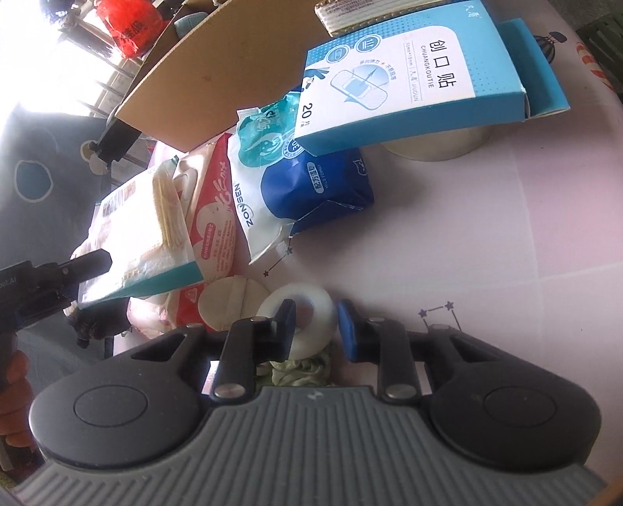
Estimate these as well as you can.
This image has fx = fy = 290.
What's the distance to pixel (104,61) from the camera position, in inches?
43.8
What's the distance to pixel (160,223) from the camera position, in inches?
7.0
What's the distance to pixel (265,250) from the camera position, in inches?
7.1
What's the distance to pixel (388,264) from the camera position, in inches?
6.6
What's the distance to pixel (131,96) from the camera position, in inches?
9.5
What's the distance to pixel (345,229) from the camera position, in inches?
7.5
